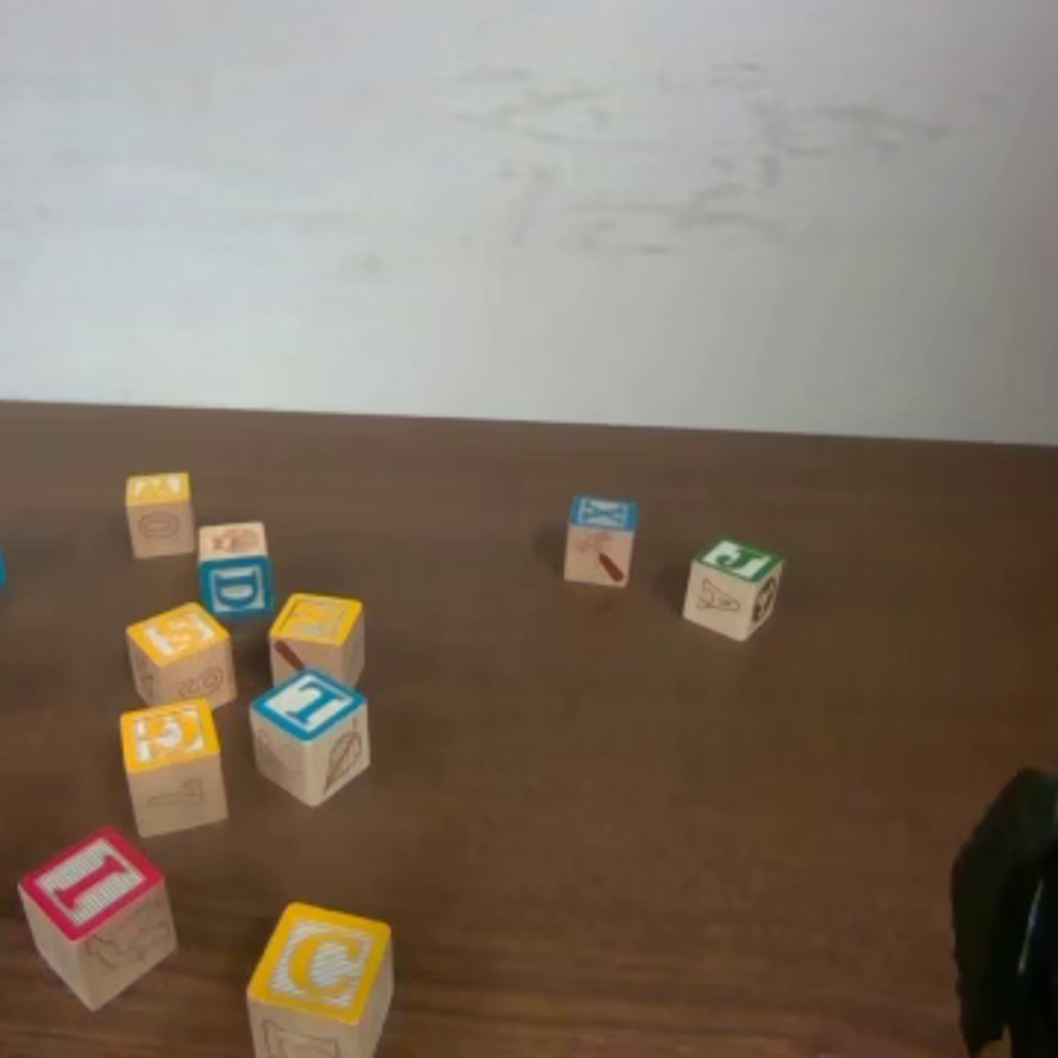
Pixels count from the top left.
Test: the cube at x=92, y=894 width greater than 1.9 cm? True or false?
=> true
